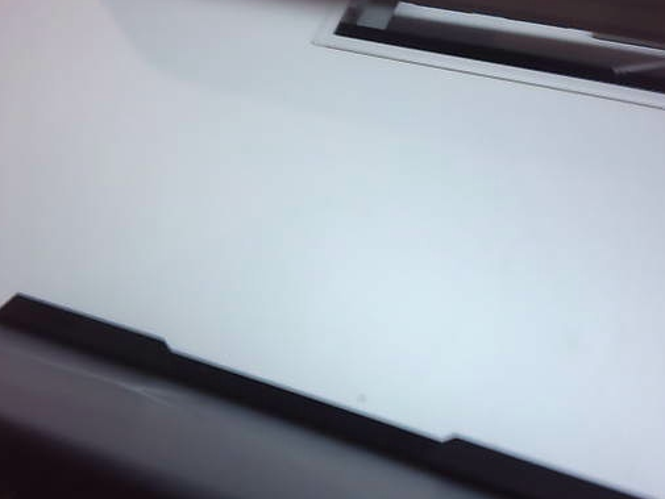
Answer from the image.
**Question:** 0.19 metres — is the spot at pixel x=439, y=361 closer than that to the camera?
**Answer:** No.

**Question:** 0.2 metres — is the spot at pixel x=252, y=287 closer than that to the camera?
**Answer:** No.

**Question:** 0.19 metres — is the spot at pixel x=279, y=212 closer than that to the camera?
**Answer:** No.

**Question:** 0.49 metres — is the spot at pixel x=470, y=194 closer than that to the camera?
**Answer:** Yes.

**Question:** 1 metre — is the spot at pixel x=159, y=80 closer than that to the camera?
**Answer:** Yes.

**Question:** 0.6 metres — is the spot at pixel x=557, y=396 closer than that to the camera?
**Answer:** Yes.

